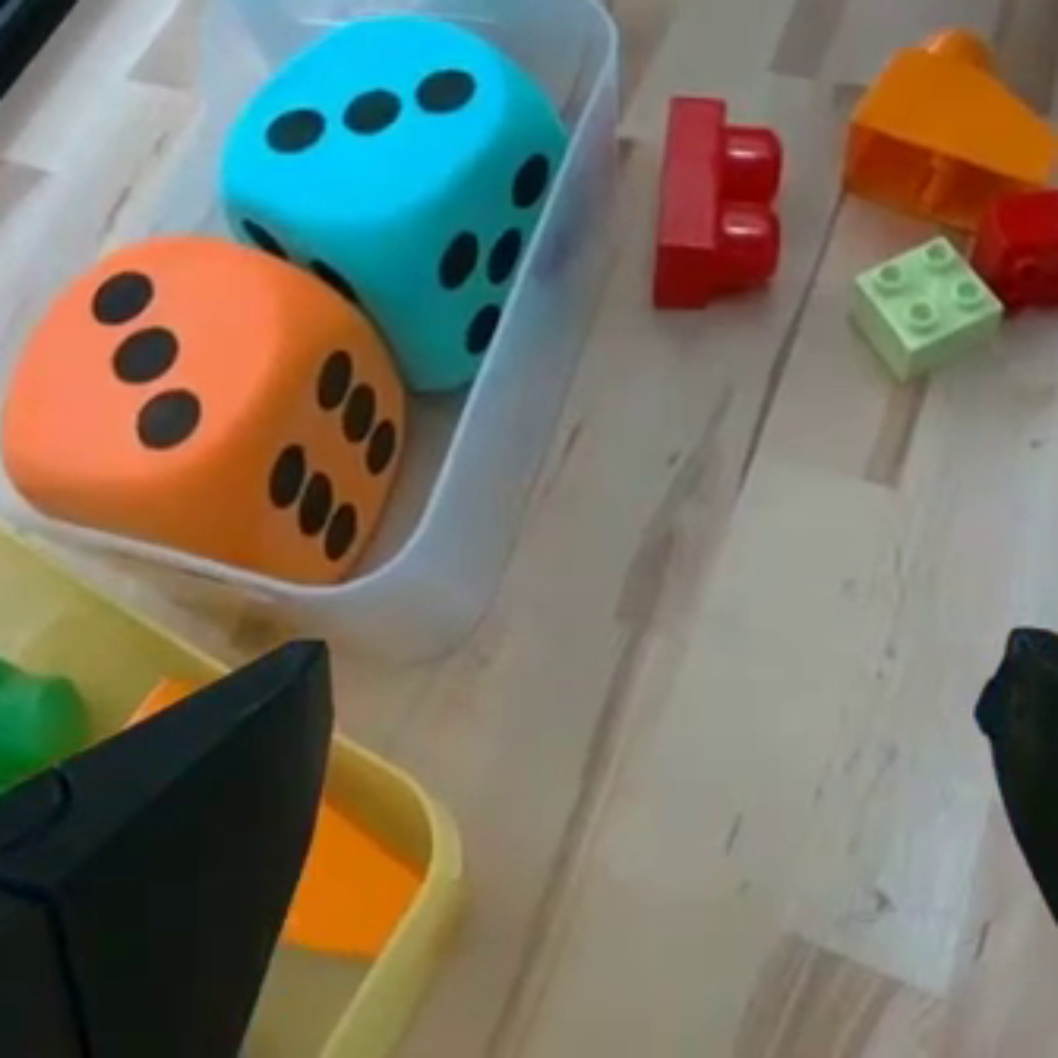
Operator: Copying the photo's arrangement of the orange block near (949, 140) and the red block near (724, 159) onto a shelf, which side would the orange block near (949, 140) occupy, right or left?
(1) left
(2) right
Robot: (2)
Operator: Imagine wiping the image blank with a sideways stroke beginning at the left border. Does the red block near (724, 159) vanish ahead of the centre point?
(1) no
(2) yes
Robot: (1)
